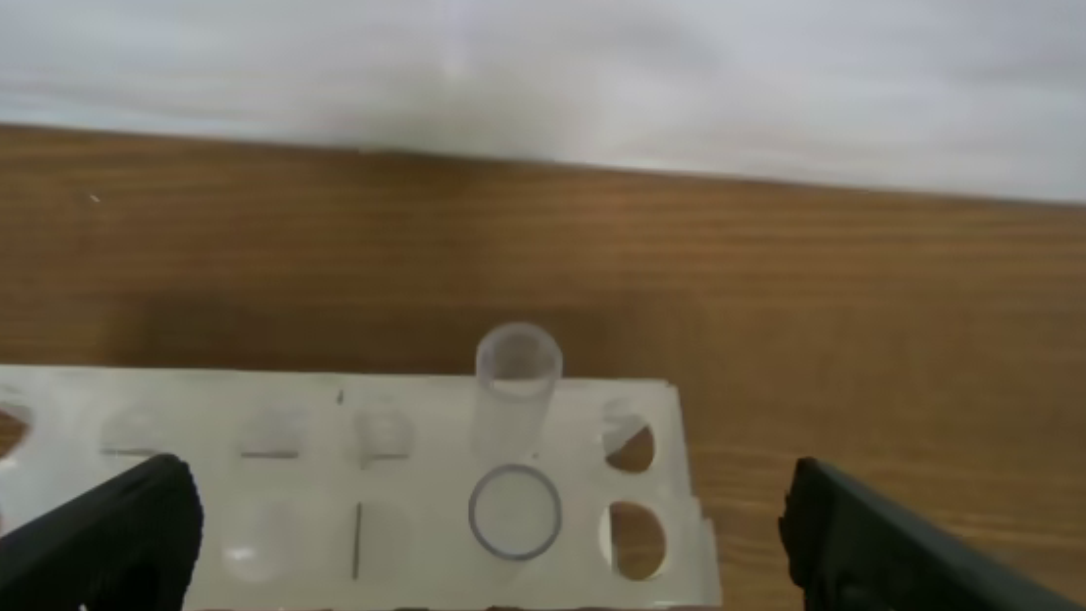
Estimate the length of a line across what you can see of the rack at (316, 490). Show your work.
True span ≈ 5.5 cm
Edges: (292, 610), (298, 375)
Span in pixels = √((298 − 292)² + (610 − 375)²) = 235 px
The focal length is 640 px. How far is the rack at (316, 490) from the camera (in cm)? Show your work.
Distance = focal length × true span / span in pixels = 640 × 5.5 / 235 = 15.0 cm
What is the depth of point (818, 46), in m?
0.251
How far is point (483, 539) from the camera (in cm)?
15.3
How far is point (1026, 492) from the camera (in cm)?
26.3
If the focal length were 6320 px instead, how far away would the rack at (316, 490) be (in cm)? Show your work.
Distance = focal length × true span / span in pixels = 6320 × 5.5 / 235 = 147.9 cm
